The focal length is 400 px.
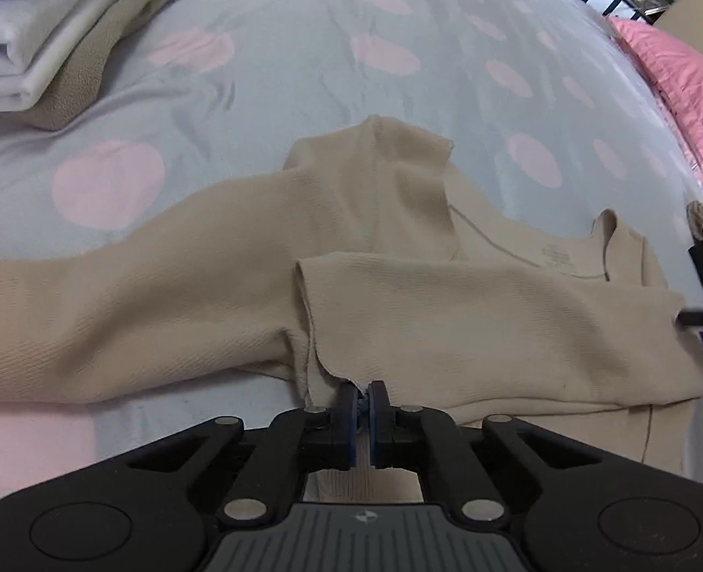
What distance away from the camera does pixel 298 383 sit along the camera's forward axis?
0.586 ft

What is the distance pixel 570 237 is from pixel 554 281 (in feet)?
0.370

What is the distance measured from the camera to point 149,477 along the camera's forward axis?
6.4 cm

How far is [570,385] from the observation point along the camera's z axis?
221 mm

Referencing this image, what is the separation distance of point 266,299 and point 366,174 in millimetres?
93

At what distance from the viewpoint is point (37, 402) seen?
141 millimetres

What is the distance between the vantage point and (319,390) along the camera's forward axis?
170 mm

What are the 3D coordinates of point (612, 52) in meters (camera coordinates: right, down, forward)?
(0.695, -0.638, 0.790)

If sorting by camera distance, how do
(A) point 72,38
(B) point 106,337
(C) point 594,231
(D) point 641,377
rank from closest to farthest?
(B) point 106,337 → (A) point 72,38 → (D) point 641,377 → (C) point 594,231

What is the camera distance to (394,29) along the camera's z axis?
0.376 metres

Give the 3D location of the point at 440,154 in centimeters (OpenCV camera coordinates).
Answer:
(6.2, -9.3, 27.0)

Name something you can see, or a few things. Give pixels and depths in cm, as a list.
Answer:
- beige sweater (471,312): 21.1 cm
- polka-dot bedspread (308,41): 31.4 cm

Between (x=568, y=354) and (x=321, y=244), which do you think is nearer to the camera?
(x=321, y=244)

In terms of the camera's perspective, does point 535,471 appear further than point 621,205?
No

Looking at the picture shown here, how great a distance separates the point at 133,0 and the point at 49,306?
24.7 centimetres

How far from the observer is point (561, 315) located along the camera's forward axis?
0.747ft

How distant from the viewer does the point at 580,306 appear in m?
0.234

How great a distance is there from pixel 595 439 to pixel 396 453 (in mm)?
210
